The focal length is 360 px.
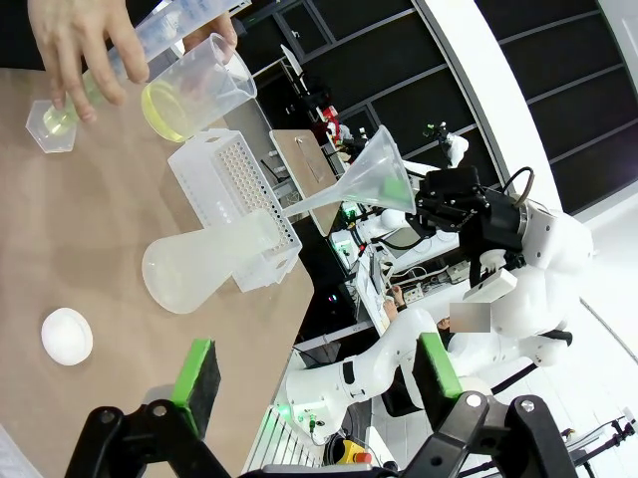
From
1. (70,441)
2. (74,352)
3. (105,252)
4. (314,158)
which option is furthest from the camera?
(314,158)

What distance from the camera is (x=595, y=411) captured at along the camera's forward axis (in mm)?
1962

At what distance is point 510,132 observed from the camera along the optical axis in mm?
3871

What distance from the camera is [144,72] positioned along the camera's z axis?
0.849 feet

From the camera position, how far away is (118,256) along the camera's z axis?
1.255 ft

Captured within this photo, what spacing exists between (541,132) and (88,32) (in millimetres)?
4909

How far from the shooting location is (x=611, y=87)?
132.00 inches

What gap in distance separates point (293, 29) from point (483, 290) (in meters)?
4.622

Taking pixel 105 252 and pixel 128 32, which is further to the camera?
pixel 105 252

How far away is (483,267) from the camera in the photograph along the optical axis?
409 millimetres

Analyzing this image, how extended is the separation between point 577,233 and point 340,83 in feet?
14.039

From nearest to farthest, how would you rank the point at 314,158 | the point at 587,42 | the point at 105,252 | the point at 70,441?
the point at 70,441, the point at 105,252, the point at 314,158, the point at 587,42

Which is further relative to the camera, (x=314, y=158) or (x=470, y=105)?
(x=470, y=105)

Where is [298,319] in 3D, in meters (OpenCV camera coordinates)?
(-0.041, 0.160, 0.787)

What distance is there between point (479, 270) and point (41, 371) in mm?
484

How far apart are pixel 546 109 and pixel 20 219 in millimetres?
5001

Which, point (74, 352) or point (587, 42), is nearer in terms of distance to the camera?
point (74, 352)

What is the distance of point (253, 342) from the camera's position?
1.913 ft

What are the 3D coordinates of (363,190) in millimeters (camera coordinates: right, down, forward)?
(49, -60, 382)

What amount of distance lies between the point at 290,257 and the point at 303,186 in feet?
3.738

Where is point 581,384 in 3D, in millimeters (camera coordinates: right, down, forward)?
(2187, 1145, 2261)

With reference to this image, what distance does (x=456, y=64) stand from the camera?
3.722m

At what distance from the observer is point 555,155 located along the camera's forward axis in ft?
12.846
